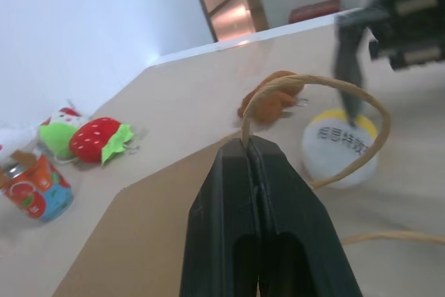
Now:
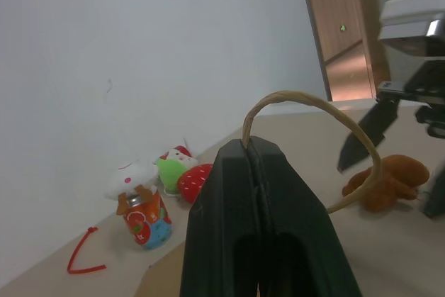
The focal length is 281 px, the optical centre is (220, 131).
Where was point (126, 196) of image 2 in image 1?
[1, 168]
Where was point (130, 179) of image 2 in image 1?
[1, 147]
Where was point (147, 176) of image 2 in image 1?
[24, 139]
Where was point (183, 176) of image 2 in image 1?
[74, 136]
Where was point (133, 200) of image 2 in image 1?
[12, 171]
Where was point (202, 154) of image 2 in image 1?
[94, 113]
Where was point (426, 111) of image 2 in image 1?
moved
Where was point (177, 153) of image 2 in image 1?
[62, 115]
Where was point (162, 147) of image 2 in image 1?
[43, 114]
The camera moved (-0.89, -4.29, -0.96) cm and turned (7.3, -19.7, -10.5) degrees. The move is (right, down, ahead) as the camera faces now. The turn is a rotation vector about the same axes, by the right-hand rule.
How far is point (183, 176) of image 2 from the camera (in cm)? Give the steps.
In image 1: (74, 136)
Lens distortion: small
With the camera's turn undone = (74, 136) rotated by (-7.3, 19.7, 10.5) degrees = (179, 154)
Disparity in y = 154 - 176 = -22 px
Pixels from centre = 154 - 131 = 23 px
Depth = (focal length * move down - pixels from centre * move ahead) / disparity = (281 * (-4.29) - 23 * (-0.96)) / (-22) = (-1205.49 - (-22.08)) / (-22) = -1183.41 / (-22) = 53.8 cm
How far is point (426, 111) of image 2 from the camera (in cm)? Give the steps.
In image 1: it moved, so can't triangulate
Depth by eye ~ 21.8 cm
